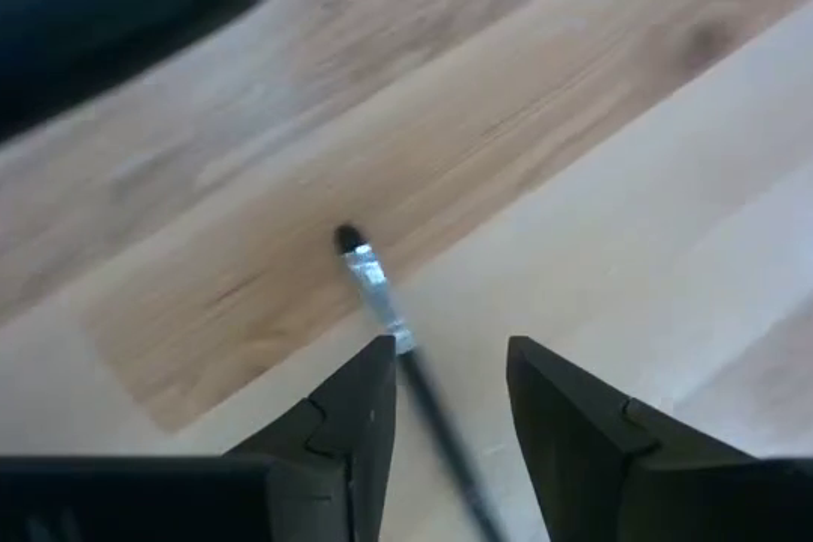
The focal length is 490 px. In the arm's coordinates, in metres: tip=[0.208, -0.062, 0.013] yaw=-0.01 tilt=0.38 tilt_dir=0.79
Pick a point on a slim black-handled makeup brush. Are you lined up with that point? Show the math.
Slim black-handled makeup brush: at (386, 307)
Spot straight below the gripper: (421, 337)
Gap right in the image ≈ -0.009 m
Gap up in the image ≈ 0.009 m
Image right, in the arm's axes = (cos(yaw), sin(yaw)) = (cos(-0.01), sin(-0.01)) = (1.000, -0.010)
Image up, in the arm's axes = (-sin(yaw), cos(yaw)) = (0.010, 1.000)
Move = gap right × image right + gap up × image up = -0.009 × (1.000, -0.010) + 0.009 × (0.010, 1.000) = (-0.009, 0.009) m
New position = tip + move = (0.208, -0.062) + (-0.009, 0.009) = (0.199, -0.053) m
Length of the move = √((-0.009)² + 0.009²) = 0.013 m
Lined up (within 0.02 m)? 0.013 < 0.02, so yes
